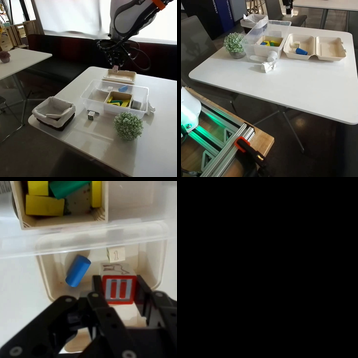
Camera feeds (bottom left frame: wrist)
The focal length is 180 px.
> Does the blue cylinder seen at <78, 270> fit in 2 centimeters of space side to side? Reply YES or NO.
NO.
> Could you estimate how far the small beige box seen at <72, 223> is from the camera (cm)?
Approximately 27.9 centimeters.
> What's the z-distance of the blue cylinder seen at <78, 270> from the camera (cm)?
Approximately 37.0 centimeters.
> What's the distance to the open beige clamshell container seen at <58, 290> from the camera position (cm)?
Approximately 39.1 centimeters.
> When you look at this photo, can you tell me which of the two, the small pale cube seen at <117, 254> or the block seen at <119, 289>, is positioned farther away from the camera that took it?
The small pale cube.
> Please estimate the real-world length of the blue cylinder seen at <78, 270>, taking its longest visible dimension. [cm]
Approximately 7.0 centimeters.
